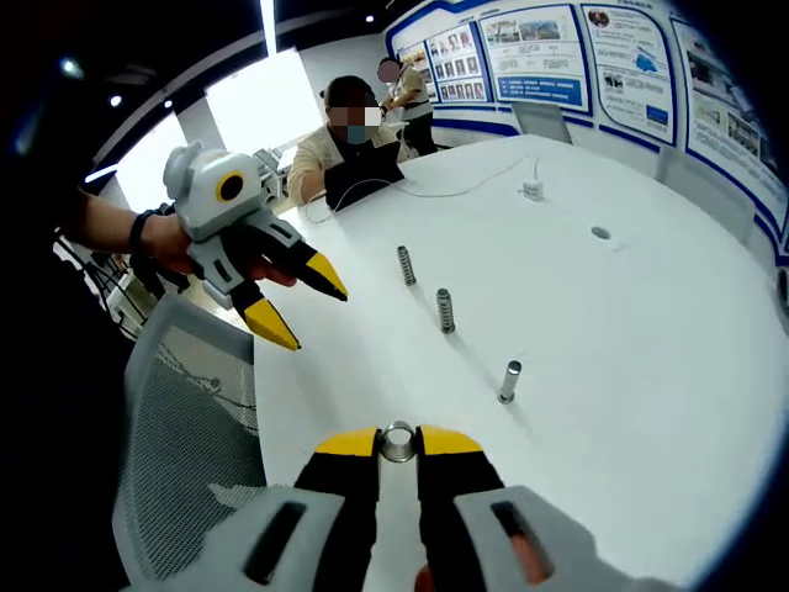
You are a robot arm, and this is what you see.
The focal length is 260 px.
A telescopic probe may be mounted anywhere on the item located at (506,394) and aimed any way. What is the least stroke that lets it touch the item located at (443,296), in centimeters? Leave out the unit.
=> 9.2
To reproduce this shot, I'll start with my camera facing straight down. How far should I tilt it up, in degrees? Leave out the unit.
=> 48
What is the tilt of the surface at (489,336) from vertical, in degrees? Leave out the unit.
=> 90
